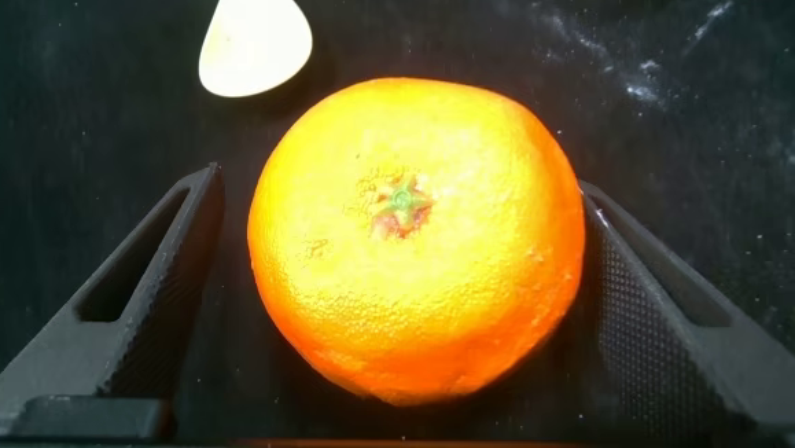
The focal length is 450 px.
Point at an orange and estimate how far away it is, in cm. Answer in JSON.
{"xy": [418, 216], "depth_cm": 8.2}
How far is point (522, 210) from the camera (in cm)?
8.0
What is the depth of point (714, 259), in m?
0.118
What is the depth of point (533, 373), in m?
0.118
